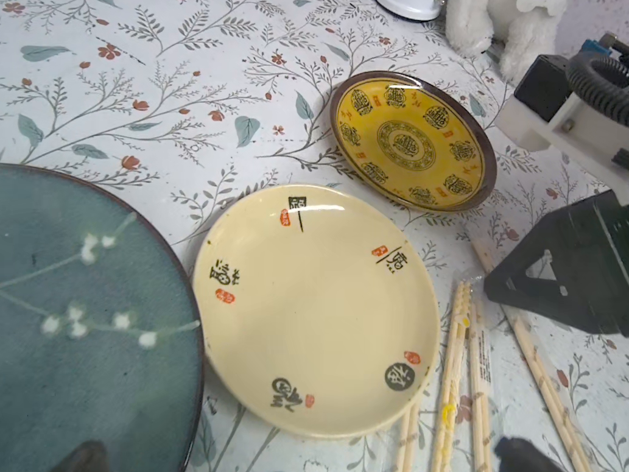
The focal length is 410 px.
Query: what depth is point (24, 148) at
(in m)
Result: 0.259
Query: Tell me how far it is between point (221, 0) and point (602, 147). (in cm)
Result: 34.8
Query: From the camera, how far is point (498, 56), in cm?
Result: 48.4
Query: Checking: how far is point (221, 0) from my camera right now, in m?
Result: 0.396
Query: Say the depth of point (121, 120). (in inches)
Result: 11.4
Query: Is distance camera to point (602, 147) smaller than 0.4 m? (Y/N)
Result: Y
